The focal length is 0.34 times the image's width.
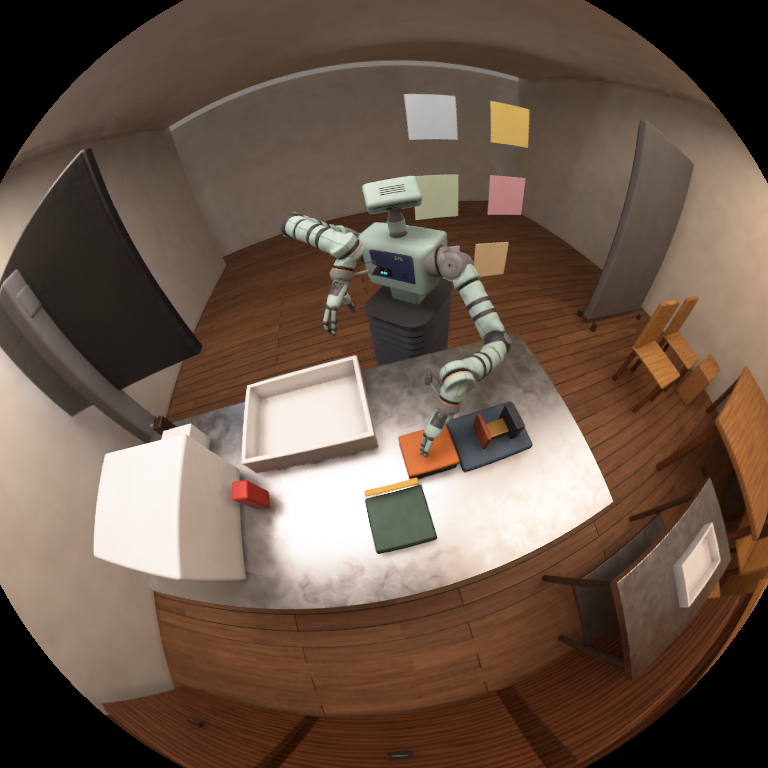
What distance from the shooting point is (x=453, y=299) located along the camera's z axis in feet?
8.290

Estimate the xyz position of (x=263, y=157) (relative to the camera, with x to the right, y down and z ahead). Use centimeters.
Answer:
(-221.7, -416.7, 314.7)

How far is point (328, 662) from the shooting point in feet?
2.889

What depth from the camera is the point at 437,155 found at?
378.2 centimetres

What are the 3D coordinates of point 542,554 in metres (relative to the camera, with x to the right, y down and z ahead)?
(0.959, 1.031, 1.137)

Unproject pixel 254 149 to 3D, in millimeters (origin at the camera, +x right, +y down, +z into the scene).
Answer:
(-2358, -4271, 2956)

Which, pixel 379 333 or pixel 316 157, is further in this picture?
pixel 316 157

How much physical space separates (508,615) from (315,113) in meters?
6.648

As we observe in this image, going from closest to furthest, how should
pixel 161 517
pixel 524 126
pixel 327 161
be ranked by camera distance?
pixel 161 517 → pixel 524 126 → pixel 327 161

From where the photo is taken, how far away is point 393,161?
380.6 cm

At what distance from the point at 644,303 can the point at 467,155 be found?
4.432 meters

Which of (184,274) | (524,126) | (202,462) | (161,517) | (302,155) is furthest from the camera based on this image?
(302,155)

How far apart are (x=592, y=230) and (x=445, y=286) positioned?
150.95 inches

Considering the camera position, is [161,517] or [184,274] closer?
[161,517]

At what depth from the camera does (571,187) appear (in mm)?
2594

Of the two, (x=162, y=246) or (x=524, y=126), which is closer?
(x=524, y=126)

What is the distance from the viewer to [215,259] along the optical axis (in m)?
3.663

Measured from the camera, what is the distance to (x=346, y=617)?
107.4 centimetres

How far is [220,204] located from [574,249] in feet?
21.627

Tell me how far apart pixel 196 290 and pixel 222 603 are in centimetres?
399.6

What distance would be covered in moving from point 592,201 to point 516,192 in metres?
3.100

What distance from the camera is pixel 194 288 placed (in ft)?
9.764

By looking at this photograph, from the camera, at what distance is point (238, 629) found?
982 mm
